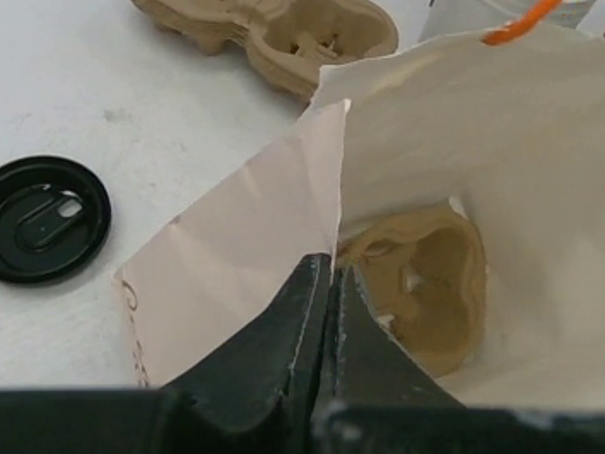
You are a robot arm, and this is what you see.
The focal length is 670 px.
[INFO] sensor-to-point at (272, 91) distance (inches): 21.6
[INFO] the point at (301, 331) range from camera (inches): 4.0
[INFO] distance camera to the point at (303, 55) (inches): 21.6
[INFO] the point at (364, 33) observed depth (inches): 21.0
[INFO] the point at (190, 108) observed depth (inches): 20.7
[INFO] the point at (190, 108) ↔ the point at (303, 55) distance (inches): 4.0
